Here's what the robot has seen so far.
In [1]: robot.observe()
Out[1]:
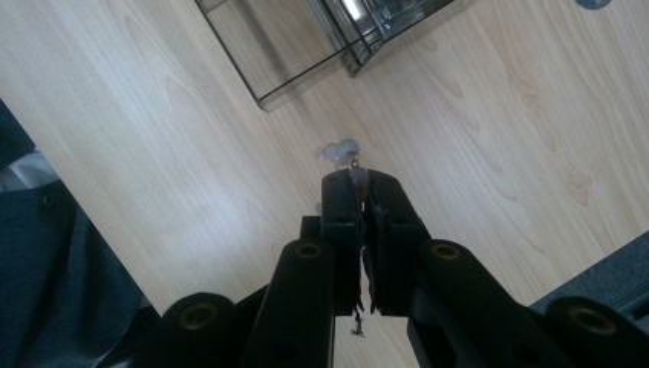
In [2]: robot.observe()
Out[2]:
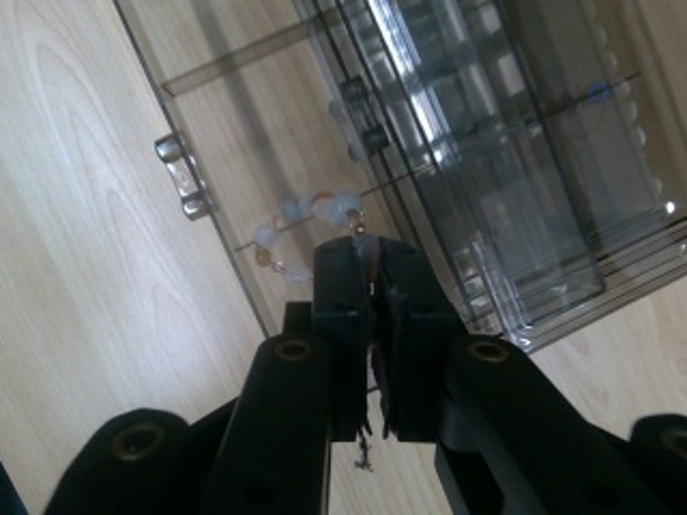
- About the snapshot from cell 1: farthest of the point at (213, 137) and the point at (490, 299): The point at (213, 137).
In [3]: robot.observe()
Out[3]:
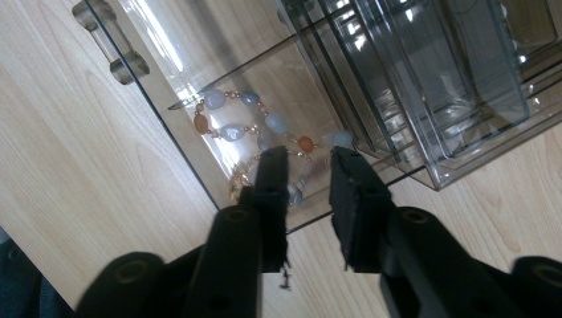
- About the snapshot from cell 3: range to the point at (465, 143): 4 inches.
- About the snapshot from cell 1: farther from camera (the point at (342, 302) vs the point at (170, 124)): The point at (170, 124).
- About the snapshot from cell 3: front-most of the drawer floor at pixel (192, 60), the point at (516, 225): The drawer floor at pixel (192, 60).
